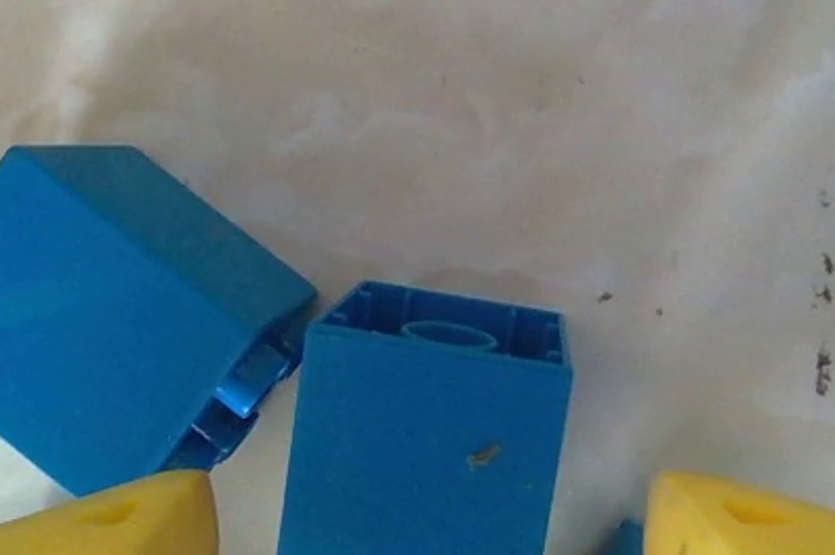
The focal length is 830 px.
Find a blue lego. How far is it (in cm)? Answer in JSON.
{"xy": [423, 495], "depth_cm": 9.3}
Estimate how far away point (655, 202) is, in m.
0.123
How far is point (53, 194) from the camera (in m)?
0.102
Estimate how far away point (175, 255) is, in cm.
10.7
